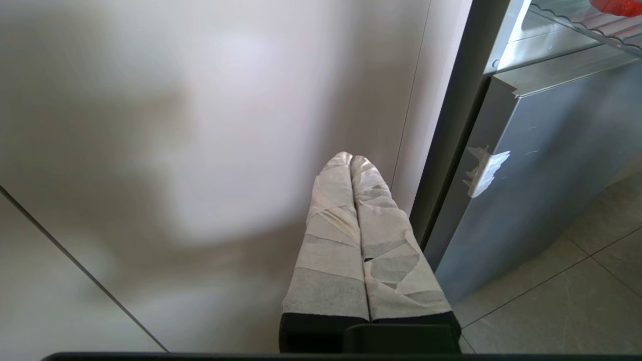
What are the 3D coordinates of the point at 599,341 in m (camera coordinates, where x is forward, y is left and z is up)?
(0.939, -0.798, -0.448)

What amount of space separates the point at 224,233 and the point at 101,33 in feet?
0.892

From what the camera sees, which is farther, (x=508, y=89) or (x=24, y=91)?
(x=508, y=89)

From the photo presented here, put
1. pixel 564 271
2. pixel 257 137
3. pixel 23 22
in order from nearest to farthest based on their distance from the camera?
pixel 23 22
pixel 257 137
pixel 564 271

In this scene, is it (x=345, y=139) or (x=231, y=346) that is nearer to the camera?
(x=345, y=139)

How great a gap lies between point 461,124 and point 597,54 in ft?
0.742

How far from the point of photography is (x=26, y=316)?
38.4cm

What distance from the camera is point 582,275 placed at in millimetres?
1077

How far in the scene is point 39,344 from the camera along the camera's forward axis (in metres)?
0.424

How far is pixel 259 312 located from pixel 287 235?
22.5 cm

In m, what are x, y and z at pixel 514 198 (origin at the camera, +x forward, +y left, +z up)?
(0.635, -0.377, -0.027)

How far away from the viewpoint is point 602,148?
2.234 feet

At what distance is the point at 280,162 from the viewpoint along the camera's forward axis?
409 mm

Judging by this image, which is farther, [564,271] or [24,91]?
[564,271]

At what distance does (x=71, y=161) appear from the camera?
0.958 feet

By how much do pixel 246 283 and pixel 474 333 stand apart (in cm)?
77.1

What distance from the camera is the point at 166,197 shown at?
0.365 metres

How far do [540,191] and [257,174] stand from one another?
60.2 cm

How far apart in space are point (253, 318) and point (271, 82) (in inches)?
19.30

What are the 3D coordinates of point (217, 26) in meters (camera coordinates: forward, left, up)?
(0.276, 0.087, 0.133)

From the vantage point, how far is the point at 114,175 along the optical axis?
31.9 centimetres

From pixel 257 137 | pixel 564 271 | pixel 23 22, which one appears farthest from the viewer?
pixel 564 271

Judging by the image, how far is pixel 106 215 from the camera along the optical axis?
0.344 metres
